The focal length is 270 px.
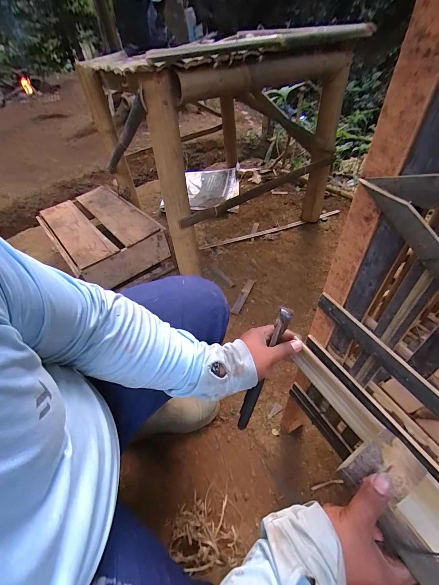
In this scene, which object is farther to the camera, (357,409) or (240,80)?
(240,80)

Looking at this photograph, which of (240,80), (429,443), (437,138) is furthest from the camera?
(240,80)

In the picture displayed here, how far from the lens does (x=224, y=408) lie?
2.446 ft

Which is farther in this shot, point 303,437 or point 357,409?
point 303,437

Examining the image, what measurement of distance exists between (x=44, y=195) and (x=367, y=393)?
6.922ft

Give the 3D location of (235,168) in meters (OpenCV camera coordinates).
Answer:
(0.097, -0.742, 1.618)

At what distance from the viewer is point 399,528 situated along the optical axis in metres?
0.270

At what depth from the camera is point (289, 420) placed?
63.4 centimetres

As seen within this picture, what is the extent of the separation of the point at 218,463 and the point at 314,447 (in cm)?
24.1

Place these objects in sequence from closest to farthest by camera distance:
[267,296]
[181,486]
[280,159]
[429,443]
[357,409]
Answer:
1. [429,443]
2. [357,409]
3. [181,486]
4. [267,296]
5. [280,159]

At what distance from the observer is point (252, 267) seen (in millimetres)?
1114

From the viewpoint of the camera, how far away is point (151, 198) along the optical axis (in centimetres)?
155.2

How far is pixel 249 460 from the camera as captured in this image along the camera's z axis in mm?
670

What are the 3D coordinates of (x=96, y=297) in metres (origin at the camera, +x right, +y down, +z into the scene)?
(-0.145, 0.005, 0.319)

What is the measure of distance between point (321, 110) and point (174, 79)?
0.669 m

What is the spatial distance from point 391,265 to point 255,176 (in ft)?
5.034

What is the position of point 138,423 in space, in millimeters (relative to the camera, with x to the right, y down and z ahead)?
(-129, 209, 432)

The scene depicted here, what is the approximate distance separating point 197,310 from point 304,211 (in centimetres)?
106.7

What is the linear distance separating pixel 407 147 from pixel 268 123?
255.3cm

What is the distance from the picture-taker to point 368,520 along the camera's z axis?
0.871ft

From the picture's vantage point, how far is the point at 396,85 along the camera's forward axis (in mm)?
200

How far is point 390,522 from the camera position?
275 millimetres

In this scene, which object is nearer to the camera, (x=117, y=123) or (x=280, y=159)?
(x=280, y=159)
